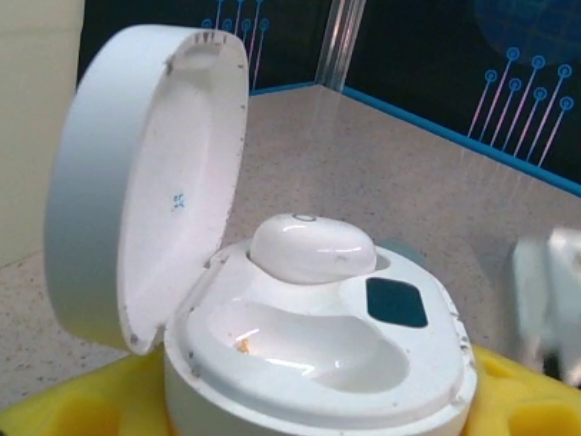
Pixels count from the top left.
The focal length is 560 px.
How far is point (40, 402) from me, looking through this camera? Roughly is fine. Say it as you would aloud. seven centimetres
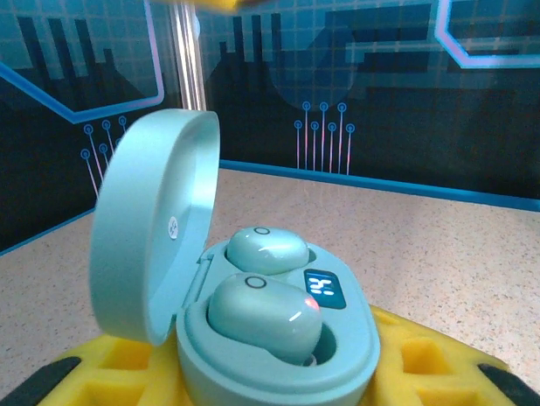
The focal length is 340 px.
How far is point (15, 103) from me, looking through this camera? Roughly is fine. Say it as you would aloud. forty-eight centimetres
